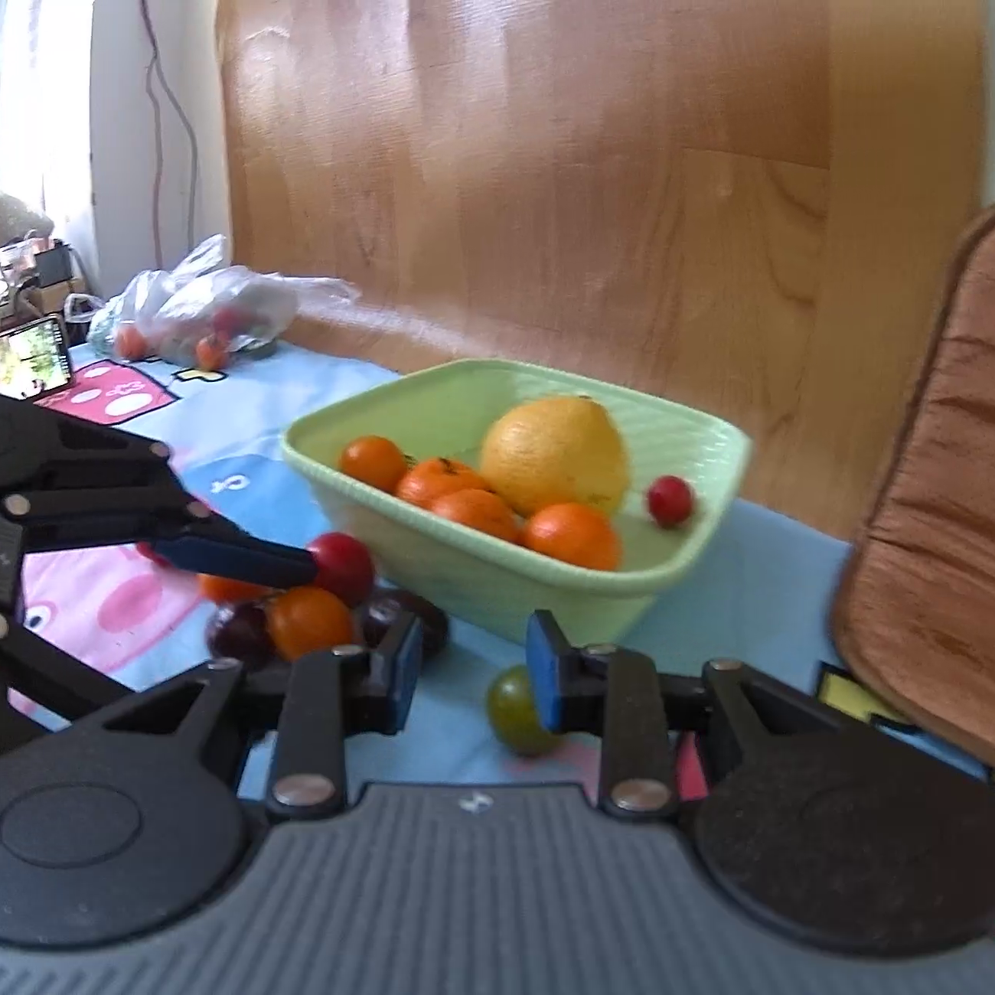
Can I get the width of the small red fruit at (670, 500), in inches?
1.0
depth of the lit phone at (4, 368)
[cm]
38.1
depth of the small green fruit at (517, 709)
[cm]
15.1
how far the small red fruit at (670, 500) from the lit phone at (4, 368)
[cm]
54.9
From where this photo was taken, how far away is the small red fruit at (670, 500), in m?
0.255
